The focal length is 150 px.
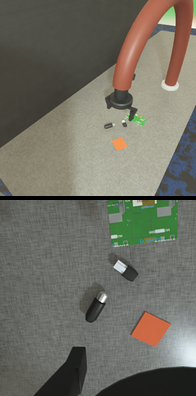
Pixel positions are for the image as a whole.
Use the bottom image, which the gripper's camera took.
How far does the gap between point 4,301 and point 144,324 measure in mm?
211

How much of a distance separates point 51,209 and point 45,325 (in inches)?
6.38

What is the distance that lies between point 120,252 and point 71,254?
67 millimetres

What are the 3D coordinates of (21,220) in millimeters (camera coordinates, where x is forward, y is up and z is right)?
(207, 98, -96)

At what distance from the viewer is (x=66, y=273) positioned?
0.22m

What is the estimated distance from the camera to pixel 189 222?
0.18 m

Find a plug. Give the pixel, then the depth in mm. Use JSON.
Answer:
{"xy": [126, 271], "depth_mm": 198}

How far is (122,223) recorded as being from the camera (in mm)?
192

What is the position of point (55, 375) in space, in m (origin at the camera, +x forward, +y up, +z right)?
(0.086, -0.042, -0.022)

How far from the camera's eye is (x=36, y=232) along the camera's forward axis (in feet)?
0.69

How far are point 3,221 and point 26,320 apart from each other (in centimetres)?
13.7

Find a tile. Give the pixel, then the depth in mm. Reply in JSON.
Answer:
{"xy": [150, 329], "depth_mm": 230}

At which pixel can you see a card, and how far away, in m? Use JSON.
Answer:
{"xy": [142, 221], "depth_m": 0.189}

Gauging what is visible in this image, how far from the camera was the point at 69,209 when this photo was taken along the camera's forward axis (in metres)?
0.20

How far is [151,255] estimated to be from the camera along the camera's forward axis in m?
0.20

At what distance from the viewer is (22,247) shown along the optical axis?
21.7cm

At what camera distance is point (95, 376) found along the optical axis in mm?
269
